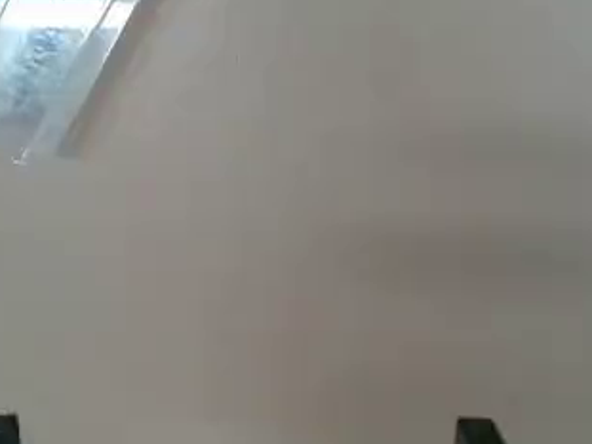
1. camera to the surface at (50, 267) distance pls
Around 628 mm.
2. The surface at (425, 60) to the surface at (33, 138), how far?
Around 328 mm.
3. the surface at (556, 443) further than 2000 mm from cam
No.
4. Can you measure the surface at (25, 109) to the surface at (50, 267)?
Around 135 mm.
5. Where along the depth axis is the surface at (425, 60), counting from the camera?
Around 591 mm.
